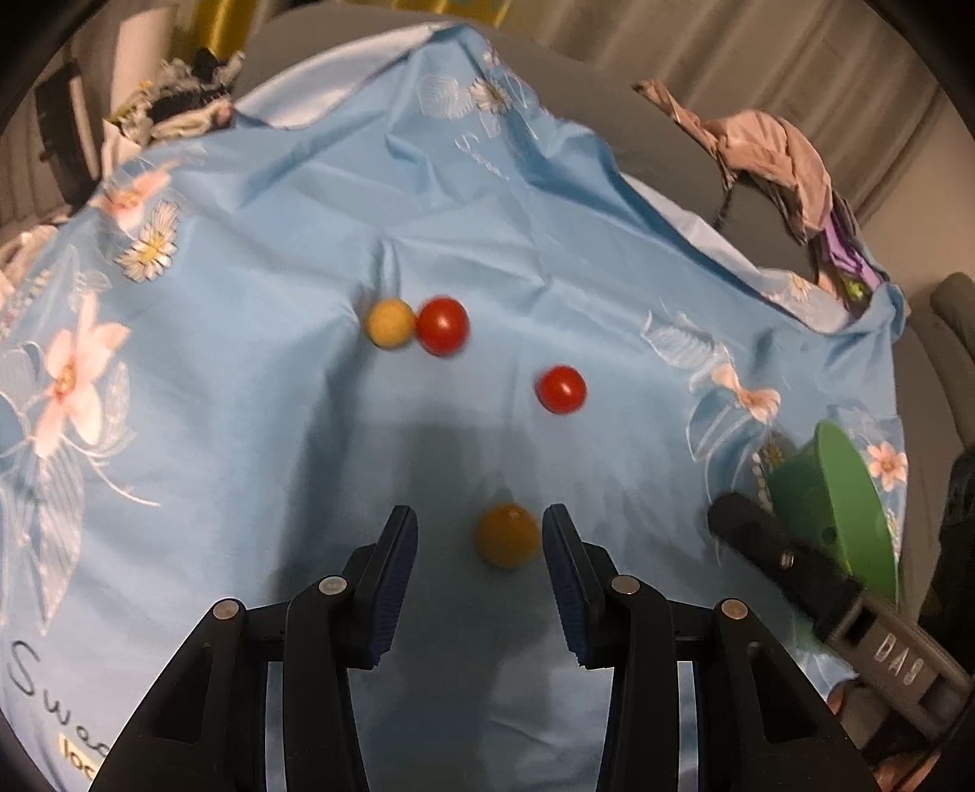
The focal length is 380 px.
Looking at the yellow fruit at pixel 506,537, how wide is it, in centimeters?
2.6
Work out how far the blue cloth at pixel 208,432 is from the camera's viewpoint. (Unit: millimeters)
132
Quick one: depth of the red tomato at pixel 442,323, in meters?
0.188
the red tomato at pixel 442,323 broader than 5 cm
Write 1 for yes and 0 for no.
0
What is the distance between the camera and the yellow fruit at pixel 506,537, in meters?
0.143
